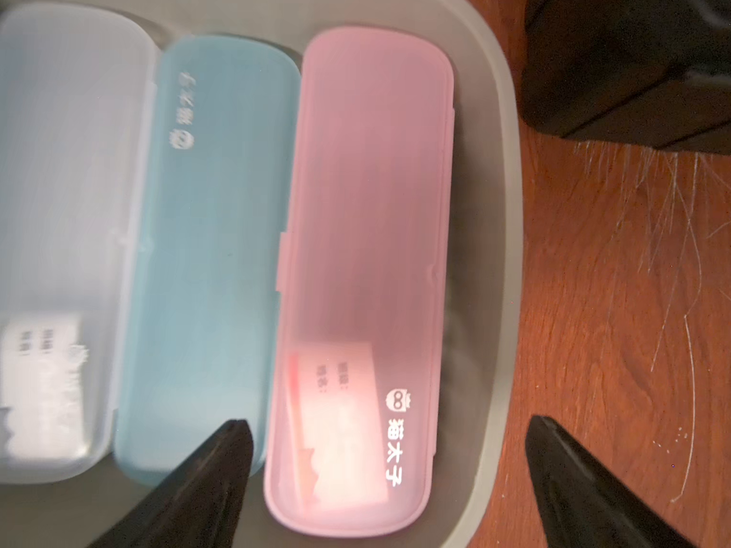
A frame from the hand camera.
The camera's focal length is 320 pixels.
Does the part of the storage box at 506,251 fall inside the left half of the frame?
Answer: no
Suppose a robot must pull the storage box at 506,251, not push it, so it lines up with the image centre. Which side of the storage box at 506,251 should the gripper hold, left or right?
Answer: left
